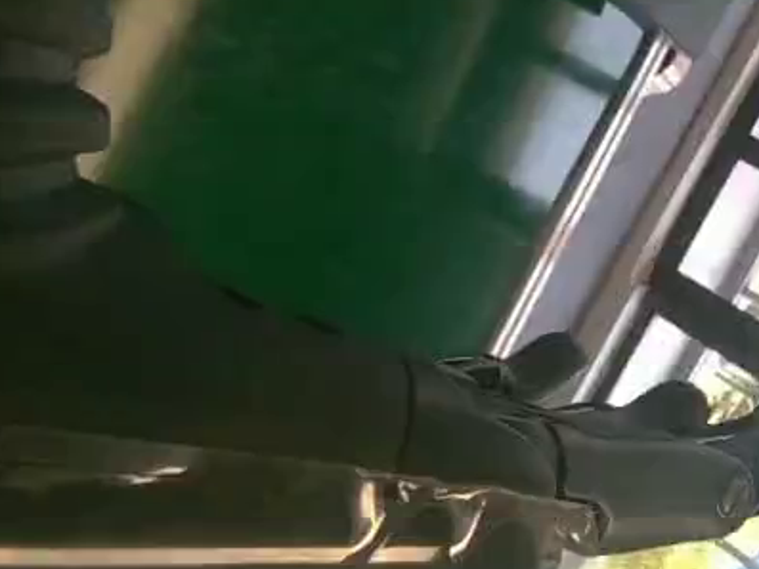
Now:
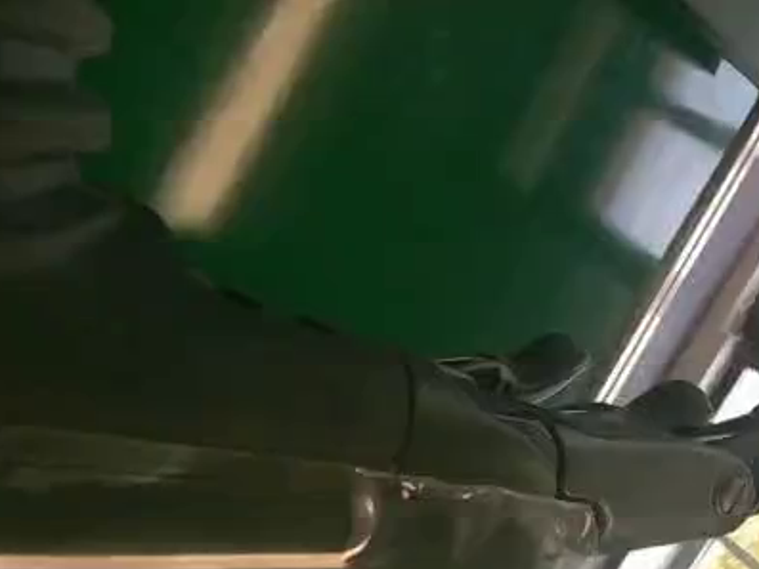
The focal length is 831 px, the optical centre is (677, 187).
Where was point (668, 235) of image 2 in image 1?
[563, 180]
